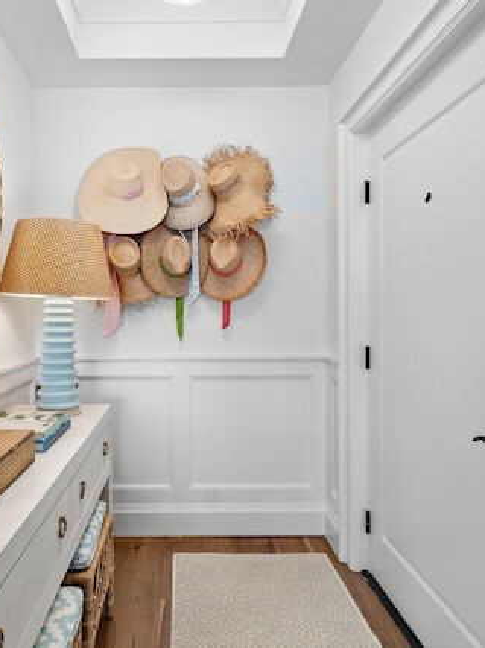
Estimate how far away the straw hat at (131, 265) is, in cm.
235.4
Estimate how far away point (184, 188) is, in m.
2.270
